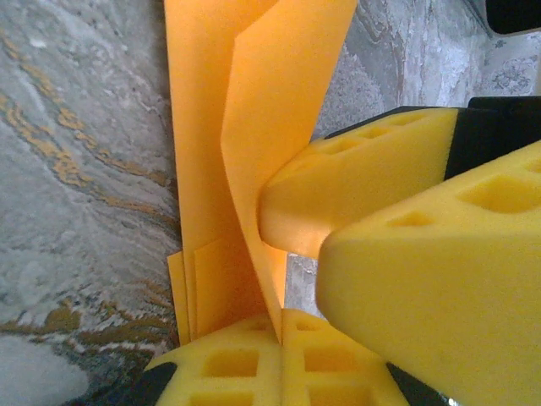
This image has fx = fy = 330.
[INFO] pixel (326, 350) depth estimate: 2.7 inches.
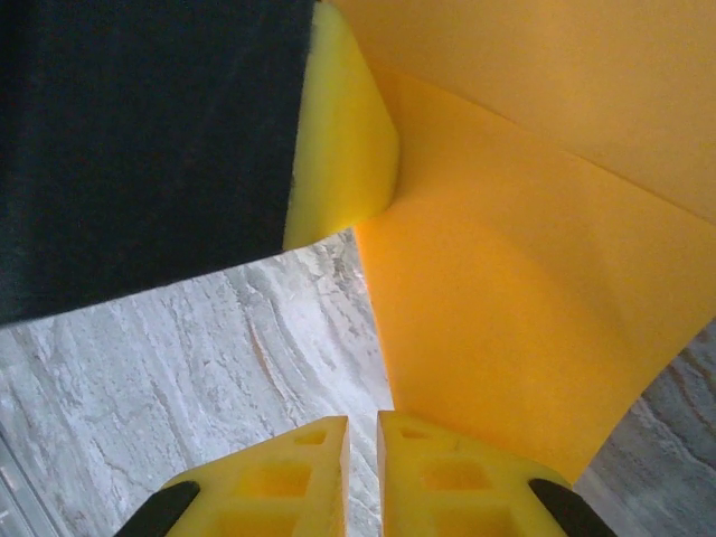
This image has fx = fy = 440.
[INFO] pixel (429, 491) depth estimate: 2.4 inches.
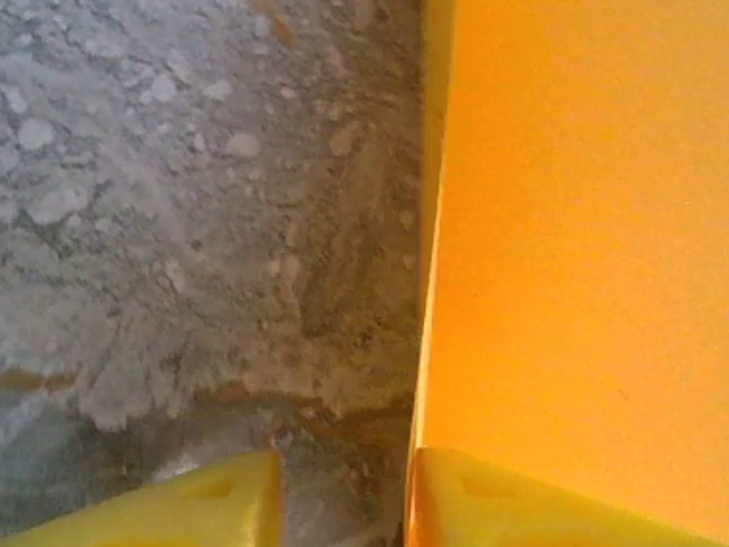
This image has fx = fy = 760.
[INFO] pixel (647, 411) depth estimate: 4.4 inches.
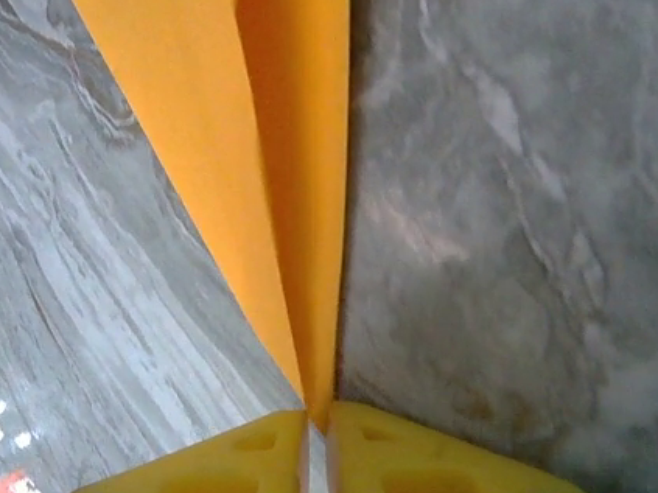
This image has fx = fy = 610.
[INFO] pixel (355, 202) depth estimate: 3.2 inches.
